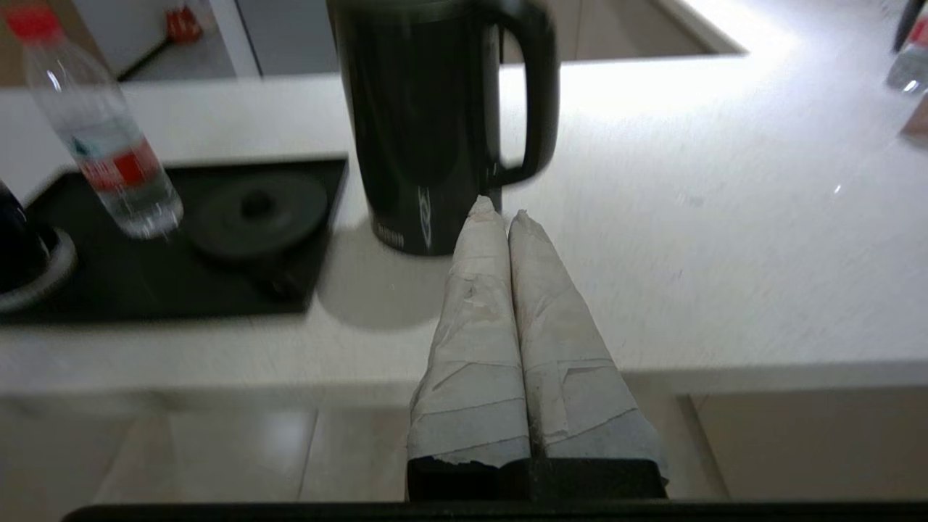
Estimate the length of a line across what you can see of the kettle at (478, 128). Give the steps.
Physical size ≈ 16.4 cm
Edges: (352, 128), (557, 128)
Apparent size = 557 - 352 = 205 px
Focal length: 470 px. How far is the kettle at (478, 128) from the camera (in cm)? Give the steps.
Depth = focal length × physical size / apparent size = 470 × 16.4 / 205 = 37.6 cm
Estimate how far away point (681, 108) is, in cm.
63.0
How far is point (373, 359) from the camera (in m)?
0.37
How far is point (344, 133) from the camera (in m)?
0.63
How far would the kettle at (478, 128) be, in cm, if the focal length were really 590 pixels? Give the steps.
Depth = focal length × physical size / apparent size = 590 × 16.4 / 205 = 47.2 cm
